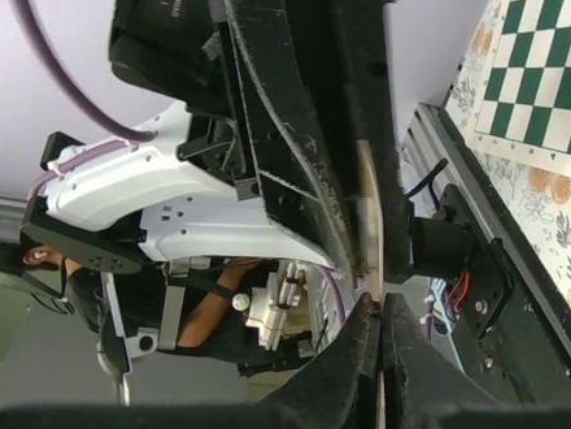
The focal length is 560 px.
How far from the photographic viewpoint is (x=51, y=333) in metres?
2.66

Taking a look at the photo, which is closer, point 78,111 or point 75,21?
point 75,21

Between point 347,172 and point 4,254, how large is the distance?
0.82 metres

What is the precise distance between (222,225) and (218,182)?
0.13 metres

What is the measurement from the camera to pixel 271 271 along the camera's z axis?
1.57 metres

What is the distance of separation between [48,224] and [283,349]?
1.31 meters

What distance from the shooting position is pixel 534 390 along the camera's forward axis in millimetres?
435

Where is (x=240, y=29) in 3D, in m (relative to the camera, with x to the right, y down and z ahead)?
(-0.016, -0.070, 0.220)

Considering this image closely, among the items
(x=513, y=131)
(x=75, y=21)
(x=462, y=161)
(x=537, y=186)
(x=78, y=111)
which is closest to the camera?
(x=537, y=186)

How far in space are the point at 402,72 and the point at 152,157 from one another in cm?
47.8

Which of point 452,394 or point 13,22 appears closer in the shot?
point 452,394

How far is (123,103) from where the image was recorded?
80.1 cm

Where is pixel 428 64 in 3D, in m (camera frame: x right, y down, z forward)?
(0.206, -0.216, 0.789)

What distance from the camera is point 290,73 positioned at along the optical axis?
21.7cm

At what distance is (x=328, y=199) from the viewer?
20.3 cm

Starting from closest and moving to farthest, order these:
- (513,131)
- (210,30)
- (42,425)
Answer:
(42,425) → (210,30) → (513,131)

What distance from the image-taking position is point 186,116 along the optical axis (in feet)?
1.35

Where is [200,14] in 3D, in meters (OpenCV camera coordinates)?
(-0.042, -0.102, 0.301)

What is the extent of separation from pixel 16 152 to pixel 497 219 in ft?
2.17

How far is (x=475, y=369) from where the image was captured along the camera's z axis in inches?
20.76

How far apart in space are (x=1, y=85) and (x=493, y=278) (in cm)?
65.7

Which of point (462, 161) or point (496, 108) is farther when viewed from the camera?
point (462, 161)

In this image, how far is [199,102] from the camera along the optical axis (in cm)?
33.2
